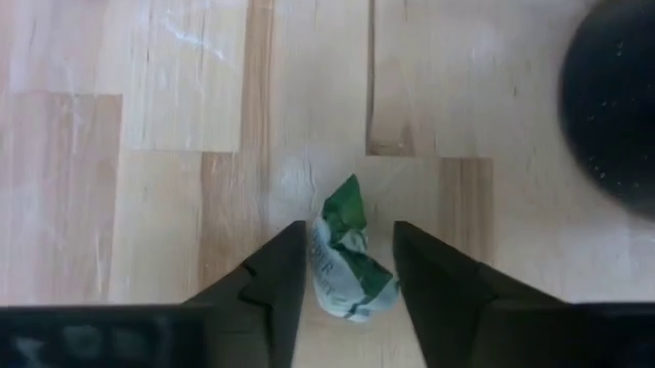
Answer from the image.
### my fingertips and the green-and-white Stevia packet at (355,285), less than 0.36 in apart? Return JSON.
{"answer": false}

